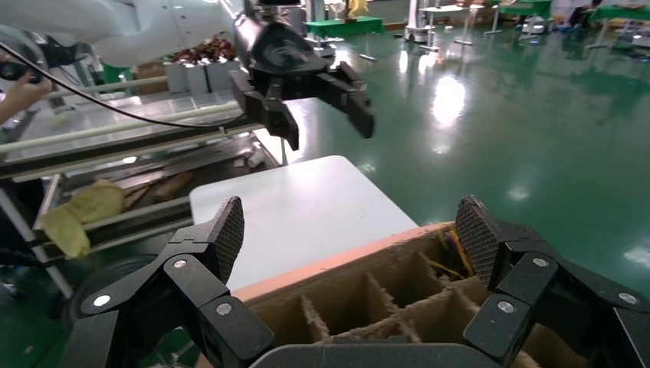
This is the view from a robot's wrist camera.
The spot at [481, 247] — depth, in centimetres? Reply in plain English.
The distance between the lens and the spot at [481, 247] is 12.4 centimetres.

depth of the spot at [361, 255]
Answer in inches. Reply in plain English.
The spot at [361, 255] is at a depth of 16.7 inches.

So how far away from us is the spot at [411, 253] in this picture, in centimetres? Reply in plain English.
From where the picture was taken, the spot at [411, 253] is about 45.5 centimetres away.

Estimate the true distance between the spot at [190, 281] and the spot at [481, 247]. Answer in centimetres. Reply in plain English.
The distance from the spot at [190, 281] to the spot at [481, 247] is 10.0 centimetres.

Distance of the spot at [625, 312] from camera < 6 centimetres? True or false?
false

